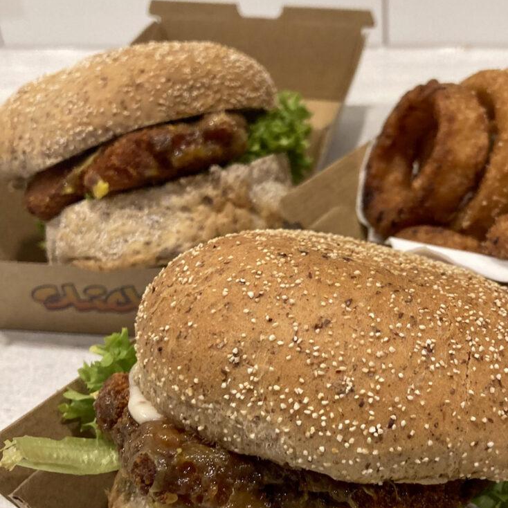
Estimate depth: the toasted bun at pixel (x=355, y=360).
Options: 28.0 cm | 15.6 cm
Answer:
28.0 cm
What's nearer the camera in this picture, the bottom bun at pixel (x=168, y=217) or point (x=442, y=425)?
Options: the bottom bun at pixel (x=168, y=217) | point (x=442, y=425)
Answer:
point (x=442, y=425)
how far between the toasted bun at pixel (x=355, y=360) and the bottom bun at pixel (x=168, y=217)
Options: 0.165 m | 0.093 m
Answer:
0.165 m
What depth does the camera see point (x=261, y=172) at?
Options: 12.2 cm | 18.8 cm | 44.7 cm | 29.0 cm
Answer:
44.7 cm
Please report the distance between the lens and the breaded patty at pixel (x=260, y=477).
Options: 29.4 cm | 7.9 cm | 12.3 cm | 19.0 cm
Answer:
29.4 cm
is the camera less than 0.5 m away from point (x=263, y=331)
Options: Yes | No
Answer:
Yes
